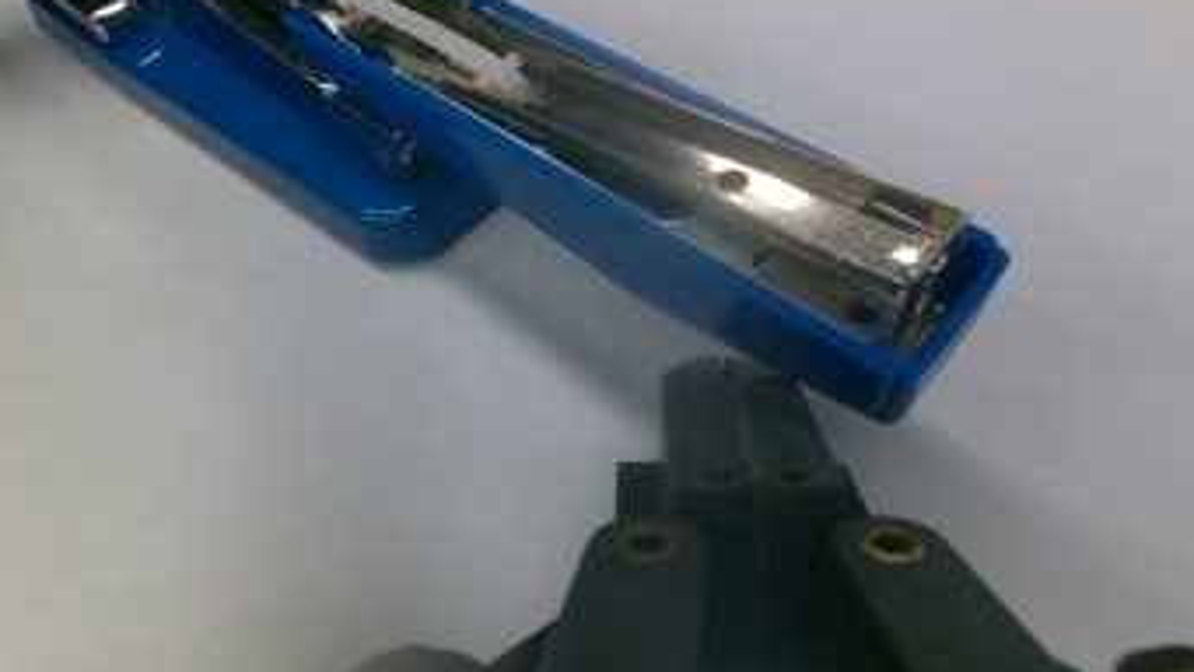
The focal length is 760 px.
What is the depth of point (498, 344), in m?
0.125
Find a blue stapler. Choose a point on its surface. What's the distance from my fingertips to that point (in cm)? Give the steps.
Where the fingertips would meet: at (713, 417), depth ≈ 11.2 cm
Blue stapler: at (393, 96), depth ≈ 11.6 cm
Forward = object depth - fingertip depth = 11.6 - 11.2 = 0.4 cm
Right of the fingertips ≈ -4.9 cm
Down from the fingertips ≈ -4.9 cm
Straight-line distance = √(forward² + right² + down²) = √(0.4² + (-4.9)² + (-4.9)²) = 6.9 cm
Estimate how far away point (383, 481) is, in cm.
11.3
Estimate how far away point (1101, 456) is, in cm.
11.3
